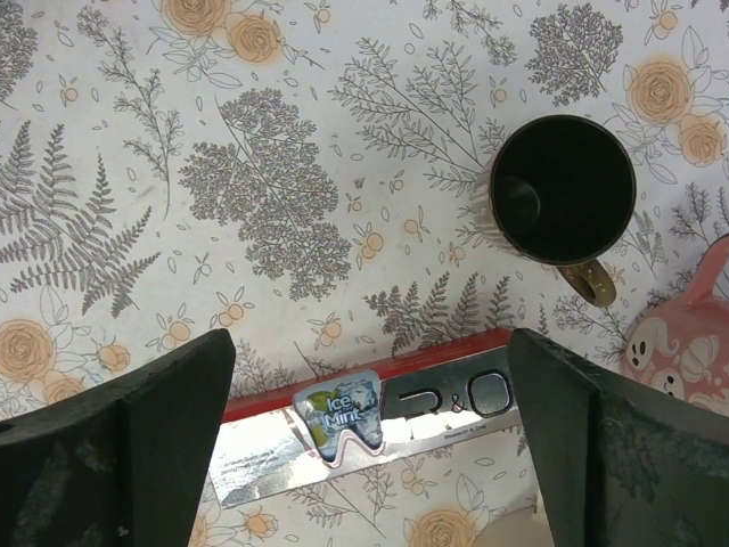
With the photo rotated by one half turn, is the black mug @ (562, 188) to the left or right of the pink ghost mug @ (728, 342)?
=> right
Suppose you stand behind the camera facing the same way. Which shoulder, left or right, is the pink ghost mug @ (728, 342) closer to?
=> right
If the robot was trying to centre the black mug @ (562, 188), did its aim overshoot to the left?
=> yes
